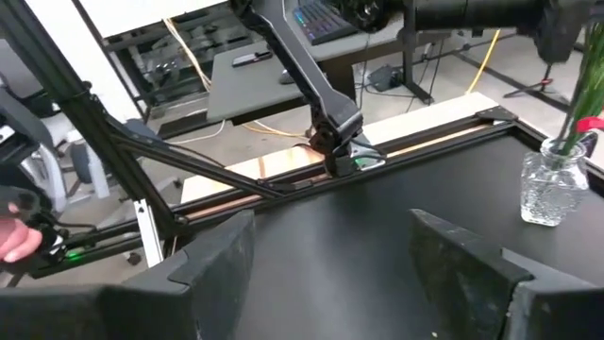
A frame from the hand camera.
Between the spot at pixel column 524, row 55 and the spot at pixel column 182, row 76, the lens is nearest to the spot at pixel column 524, row 55.
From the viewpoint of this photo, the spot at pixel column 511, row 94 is 2.23 m away.
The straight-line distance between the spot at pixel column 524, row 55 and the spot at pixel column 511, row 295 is 3.37 m.
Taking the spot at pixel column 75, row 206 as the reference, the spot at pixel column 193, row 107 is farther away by 1.66 m.
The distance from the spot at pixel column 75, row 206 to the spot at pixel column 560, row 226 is 1.88 m.
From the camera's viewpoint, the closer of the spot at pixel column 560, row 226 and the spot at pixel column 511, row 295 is the spot at pixel column 511, row 295.
